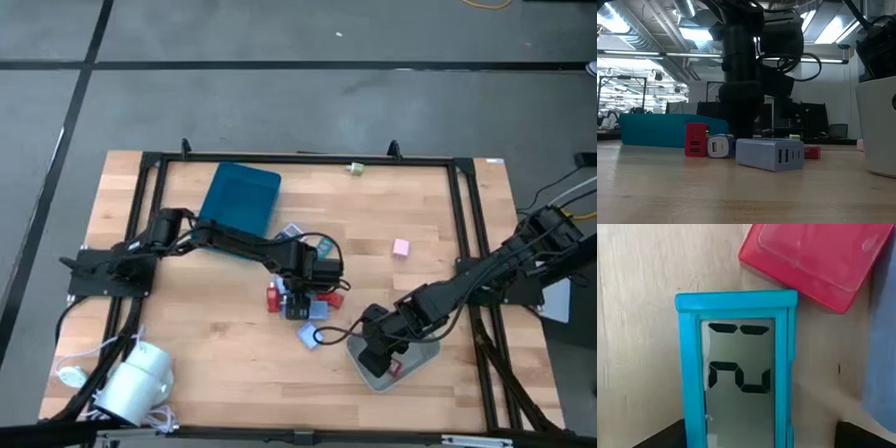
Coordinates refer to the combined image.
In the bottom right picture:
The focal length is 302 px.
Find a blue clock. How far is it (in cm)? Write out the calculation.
Position in the image: (737, 391)
Endpoints: (683, 390), (791, 389)
Span in pixels = √((791 − 683)² + (390 − 389)²) = 108 px
Physical span ≈ 3.2 cm
Distance = focal length × physical span / span in pixels = 302 × 3.2 / 108 = 8.9 cm
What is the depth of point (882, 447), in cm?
8.1
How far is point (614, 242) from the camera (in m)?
0.096
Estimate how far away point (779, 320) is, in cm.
8.5
